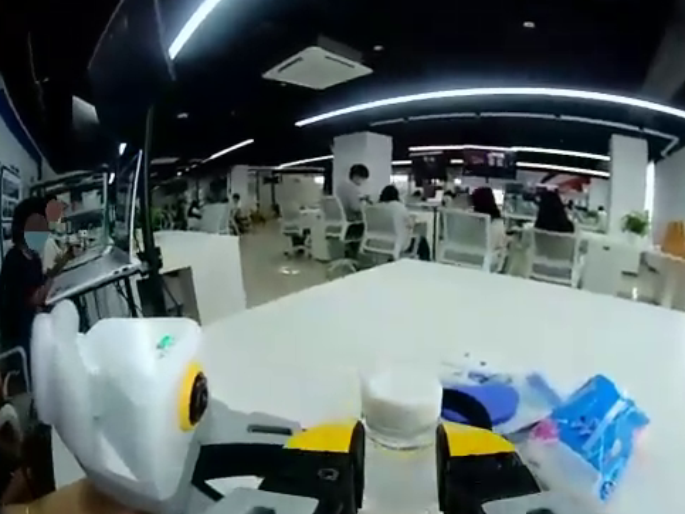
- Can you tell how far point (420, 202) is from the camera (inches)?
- It's about 149 inches away.
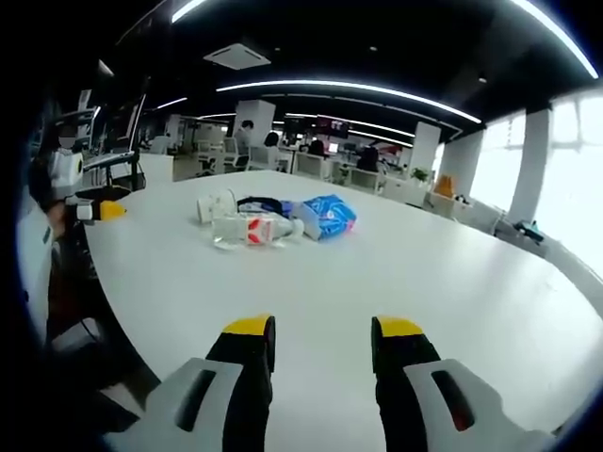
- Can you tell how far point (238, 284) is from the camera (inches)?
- It's about 11 inches away.
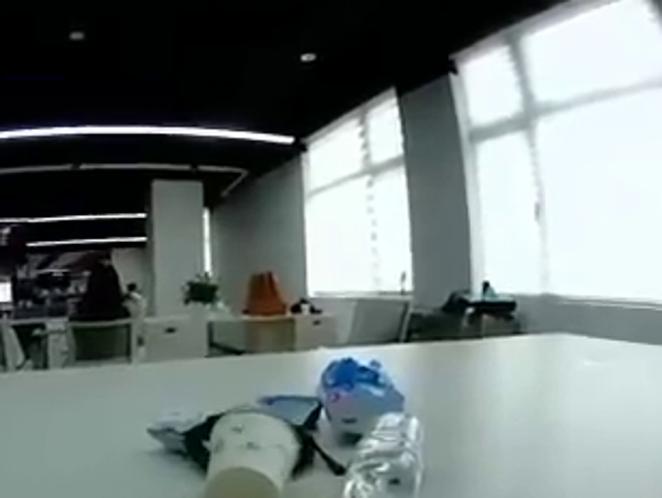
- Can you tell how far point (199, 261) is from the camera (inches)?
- It's about 220 inches away.
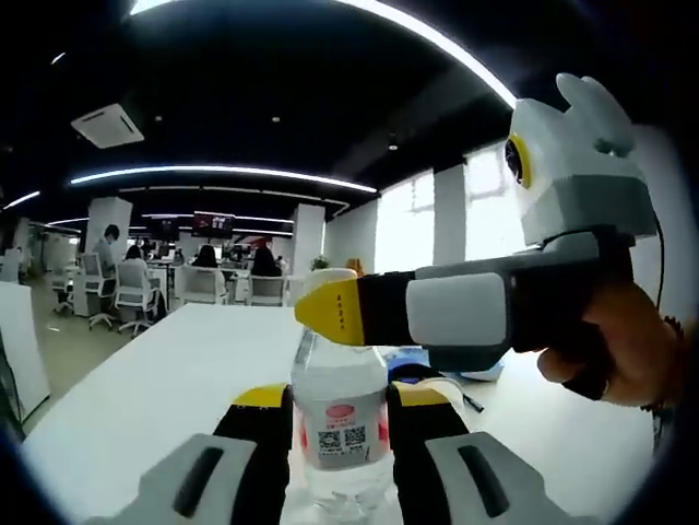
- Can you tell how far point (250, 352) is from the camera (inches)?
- It's about 17 inches away.
